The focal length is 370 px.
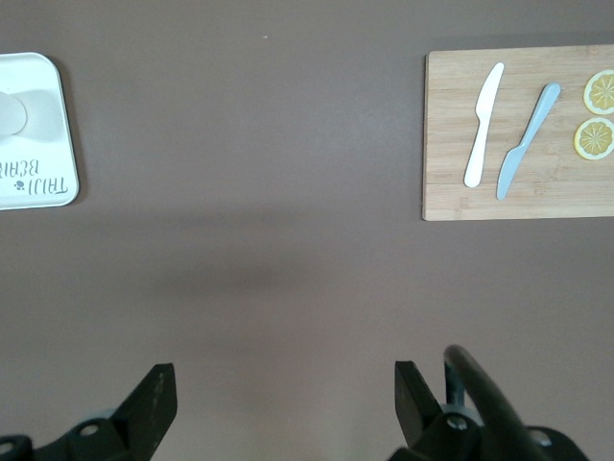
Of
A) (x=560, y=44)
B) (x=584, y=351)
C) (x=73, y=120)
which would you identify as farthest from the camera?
(x=584, y=351)

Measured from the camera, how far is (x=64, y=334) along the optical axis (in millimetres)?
614

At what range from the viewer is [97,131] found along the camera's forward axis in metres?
0.55

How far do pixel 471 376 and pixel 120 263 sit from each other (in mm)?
592

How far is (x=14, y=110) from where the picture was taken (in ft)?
1.80

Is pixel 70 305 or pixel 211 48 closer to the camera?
pixel 211 48

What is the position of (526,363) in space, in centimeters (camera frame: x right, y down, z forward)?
(35.4, 21.4, 60.0)

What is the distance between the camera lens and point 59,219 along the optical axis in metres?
0.58

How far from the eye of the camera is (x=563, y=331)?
58.9 centimetres

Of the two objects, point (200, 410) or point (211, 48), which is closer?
point (211, 48)

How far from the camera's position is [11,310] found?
60.9 centimetres

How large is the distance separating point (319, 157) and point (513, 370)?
1.530 ft

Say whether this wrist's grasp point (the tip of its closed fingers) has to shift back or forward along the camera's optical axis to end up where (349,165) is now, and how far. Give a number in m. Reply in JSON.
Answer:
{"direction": "forward", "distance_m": 0.389}

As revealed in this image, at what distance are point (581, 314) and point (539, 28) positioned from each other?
0.43 meters

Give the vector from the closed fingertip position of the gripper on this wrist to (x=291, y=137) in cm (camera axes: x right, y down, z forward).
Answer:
(-1.6, -19.9, 38.5)

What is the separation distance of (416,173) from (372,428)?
1.421 feet

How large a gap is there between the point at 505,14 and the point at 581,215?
309 mm

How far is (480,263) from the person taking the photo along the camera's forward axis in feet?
1.88

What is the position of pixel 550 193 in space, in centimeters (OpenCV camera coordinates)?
(35.3, -5.6, 54.0)

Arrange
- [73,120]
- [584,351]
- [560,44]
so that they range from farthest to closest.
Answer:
[584,351] > [73,120] > [560,44]

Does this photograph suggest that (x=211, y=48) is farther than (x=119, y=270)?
No

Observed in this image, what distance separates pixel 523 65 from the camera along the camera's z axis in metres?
0.51

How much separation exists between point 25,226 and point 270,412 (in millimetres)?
499

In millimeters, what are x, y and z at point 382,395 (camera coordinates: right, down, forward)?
(122, 273, 618)

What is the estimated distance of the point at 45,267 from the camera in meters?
0.59

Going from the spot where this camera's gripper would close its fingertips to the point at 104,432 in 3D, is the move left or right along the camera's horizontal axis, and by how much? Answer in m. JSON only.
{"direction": "left", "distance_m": 0.046}

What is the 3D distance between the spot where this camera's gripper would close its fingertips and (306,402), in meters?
0.51
